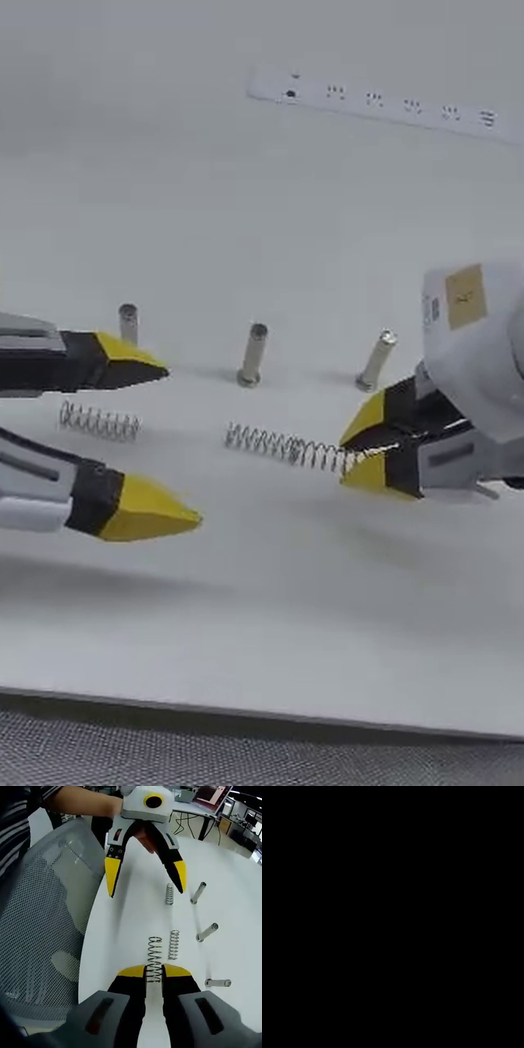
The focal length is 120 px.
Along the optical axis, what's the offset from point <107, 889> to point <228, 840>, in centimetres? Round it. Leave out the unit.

209

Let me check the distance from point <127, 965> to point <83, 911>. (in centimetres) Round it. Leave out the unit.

15

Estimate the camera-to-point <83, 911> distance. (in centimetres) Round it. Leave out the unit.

25

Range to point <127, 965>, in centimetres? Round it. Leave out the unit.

18

